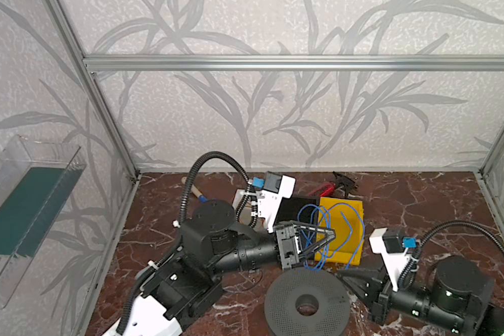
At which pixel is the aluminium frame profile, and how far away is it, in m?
(93, 64), 0.957 m
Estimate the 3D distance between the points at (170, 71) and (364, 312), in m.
0.82
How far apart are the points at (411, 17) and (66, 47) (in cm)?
84.2
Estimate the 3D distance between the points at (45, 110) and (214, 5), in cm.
46.3
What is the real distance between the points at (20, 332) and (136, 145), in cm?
61.9
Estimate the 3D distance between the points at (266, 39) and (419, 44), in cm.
39.2
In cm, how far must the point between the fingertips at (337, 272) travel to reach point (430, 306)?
15.9
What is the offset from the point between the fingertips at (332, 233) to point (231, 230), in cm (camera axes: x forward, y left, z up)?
-10.0, 14.6, 1.3
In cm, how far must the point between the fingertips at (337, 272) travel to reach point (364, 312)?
34.1
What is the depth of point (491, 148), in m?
1.20
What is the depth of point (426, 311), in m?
0.56
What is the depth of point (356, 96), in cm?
107.6
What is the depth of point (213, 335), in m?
0.89
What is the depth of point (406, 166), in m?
1.28
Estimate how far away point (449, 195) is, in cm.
117.4
